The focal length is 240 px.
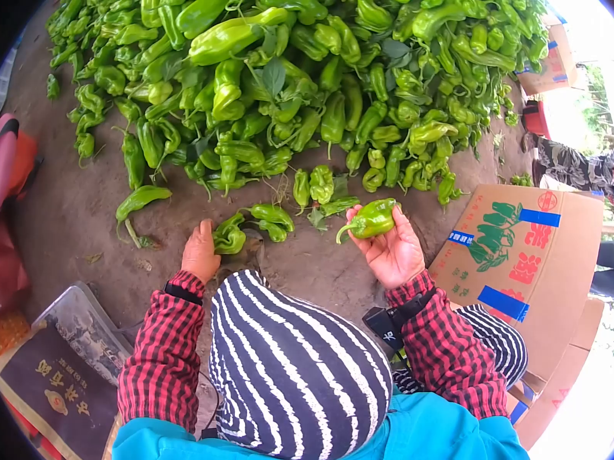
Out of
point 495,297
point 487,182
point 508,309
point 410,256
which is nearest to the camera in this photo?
point 410,256

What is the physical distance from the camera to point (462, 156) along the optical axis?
25.59 inches

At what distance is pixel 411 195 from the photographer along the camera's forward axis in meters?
0.643

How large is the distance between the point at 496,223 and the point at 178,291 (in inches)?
31.78

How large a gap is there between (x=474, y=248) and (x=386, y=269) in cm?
46.4

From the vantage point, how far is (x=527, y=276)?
36.7cm

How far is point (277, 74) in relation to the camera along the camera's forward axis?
1.029ft

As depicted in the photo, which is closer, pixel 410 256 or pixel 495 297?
pixel 410 256

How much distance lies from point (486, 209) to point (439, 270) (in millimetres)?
266

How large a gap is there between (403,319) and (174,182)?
0.499 m

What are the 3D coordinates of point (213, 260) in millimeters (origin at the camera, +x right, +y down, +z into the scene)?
(-174, 56, 410)

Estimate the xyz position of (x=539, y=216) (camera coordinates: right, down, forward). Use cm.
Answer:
(63.8, -4.1, 40.8)

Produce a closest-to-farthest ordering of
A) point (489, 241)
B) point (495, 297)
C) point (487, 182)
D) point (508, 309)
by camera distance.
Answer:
point (508, 309)
point (495, 297)
point (489, 241)
point (487, 182)

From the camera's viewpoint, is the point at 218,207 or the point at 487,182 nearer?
the point at 218,207

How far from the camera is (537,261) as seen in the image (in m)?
0.364

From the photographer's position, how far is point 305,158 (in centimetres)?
52.2

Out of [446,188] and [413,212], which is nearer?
[446,188]

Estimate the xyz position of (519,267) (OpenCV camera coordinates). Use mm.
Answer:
(529, 94, 404)

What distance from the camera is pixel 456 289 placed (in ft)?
1.764

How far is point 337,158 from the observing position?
552 millimetres

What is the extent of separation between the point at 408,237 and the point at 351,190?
29.7 centimetres

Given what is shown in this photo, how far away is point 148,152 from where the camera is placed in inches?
13.96

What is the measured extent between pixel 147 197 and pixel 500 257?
859mm
